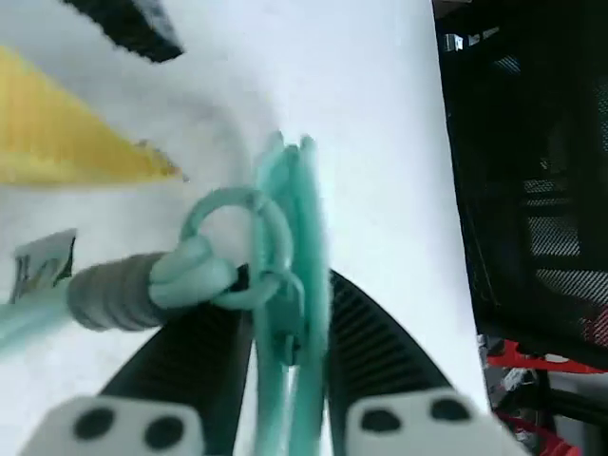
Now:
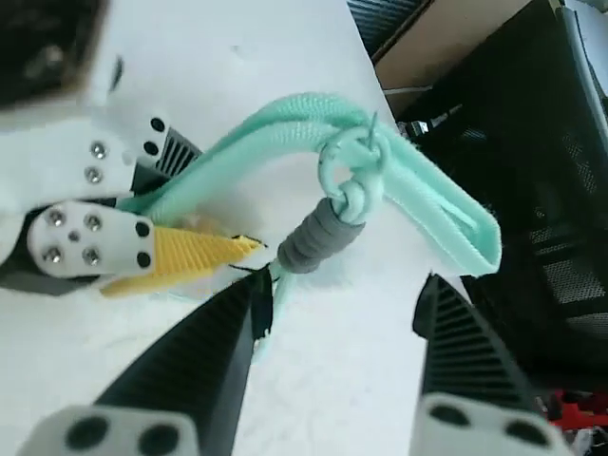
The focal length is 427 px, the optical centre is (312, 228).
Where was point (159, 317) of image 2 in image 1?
[103, 221]
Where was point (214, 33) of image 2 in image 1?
out of view
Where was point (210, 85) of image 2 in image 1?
out of view
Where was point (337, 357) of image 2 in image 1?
hidden
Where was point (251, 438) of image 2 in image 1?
hidden
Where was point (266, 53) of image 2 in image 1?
out of view
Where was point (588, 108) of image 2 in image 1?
out of view
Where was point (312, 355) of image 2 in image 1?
hidden
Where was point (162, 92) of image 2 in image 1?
out of view
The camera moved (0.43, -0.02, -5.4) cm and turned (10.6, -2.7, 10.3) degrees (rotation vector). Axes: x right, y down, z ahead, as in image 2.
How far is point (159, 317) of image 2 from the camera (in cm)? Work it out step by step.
Same point in image 1: (103, 221)
Lens distortion: small
Without the rotation = (103, 221) rotated by (-10.6, 2.7, -10.3) degrees = (132, 336)
Parallax in x = 132 - 159 = -27 px
Pixels from centre = 132 - 312 = -180 px
Depth = (focal length * move right - pixels from centre * move ahead) / parallax = (427 * 0.43 - (-180) * (-5.4)) / (-27) = (183.61 - 972) / (-27) = -788.39 / (-27) = 29.2 cm
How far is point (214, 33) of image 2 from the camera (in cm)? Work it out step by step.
Same point in image 1: out of view, so can't triangulate
Depth: about 41.6 cm
